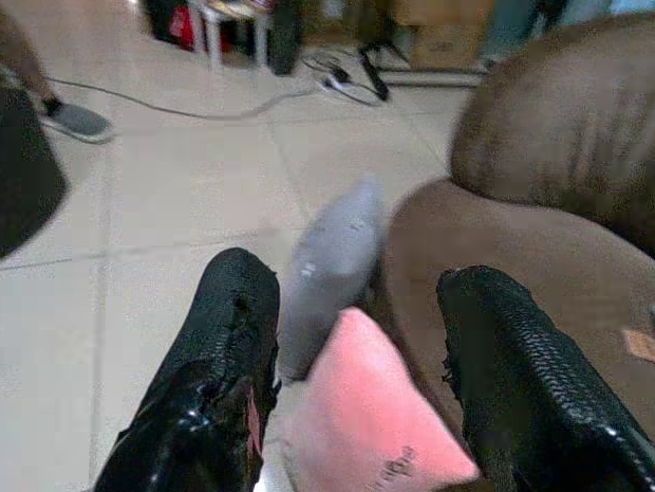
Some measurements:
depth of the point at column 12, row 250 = 1.117 m.
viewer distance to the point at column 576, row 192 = 0.835 m.
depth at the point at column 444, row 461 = 0.535 m.
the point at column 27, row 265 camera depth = 1.095 m.
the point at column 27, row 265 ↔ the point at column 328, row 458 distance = 0.935 m.
